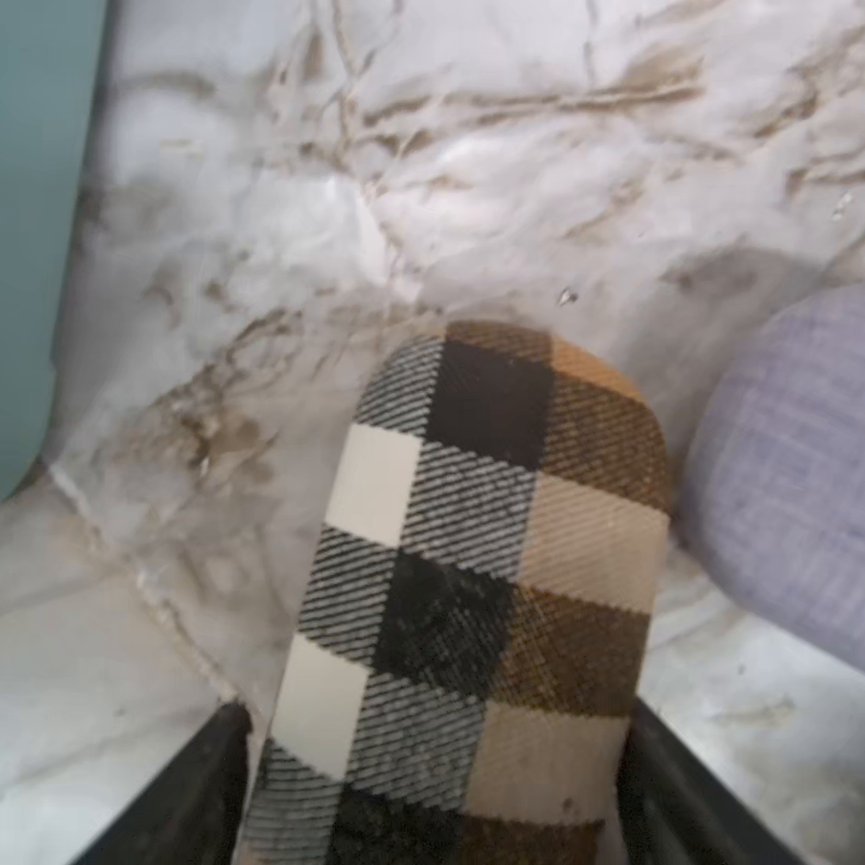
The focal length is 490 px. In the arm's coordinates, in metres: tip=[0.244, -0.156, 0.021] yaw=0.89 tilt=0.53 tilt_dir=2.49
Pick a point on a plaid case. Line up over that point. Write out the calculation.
Plaid case: pixel (442, 749)
Where the gripper would land: (427, 724)
Gap right in the image ~ 0.002 m
Gap up in the image ~ 0.008 m (as if seen from straight overhead; perspective puts the point's pixel below the landing spot)
Image right, in the arm's axes = (cos(yaw), sin(yaw)) = (cos(0.89), sin(0.89)) = (0.629, 0.777)
Image up, in the arm's axes = (-sin(yaw), cos(yaw)) = (-0.777, 0.629)
Move = gap right * image right + gap up * image up = 0.002 * (0.629, 0.777) + 0.008 * (-0.777, 0.629) = (-0.005, 0.007) m
Target = tip + move = (0.244, -0.156) + (-0.005, 0.007) = (0.239, -0.149) m
Distance to move = sqrt((-0.005)**2 + 0.007**2) = 0.009 m
Already lined up (within 0.02 m)? 0.009 < 0.02, so yes
